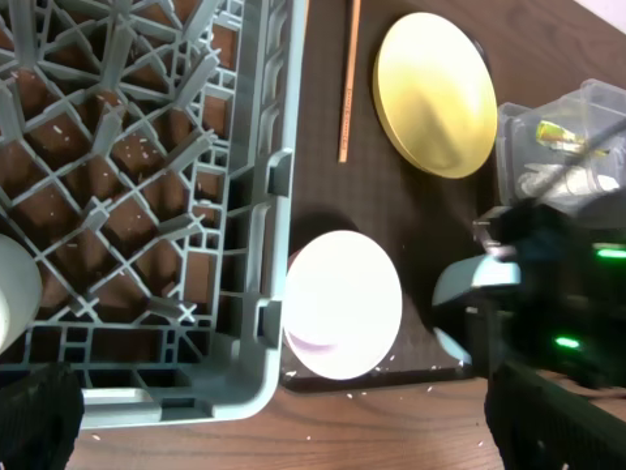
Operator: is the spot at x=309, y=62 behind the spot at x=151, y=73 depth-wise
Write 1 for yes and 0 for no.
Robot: 1
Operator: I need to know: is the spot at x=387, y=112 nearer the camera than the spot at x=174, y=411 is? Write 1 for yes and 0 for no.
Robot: 0
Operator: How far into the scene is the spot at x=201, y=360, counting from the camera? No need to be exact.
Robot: approx. 31 cm
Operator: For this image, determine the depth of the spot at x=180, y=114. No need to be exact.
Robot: approx. 33 cm
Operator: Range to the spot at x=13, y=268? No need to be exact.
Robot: approx. 21 cm
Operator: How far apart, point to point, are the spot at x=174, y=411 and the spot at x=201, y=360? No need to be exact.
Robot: approx. 8 cm
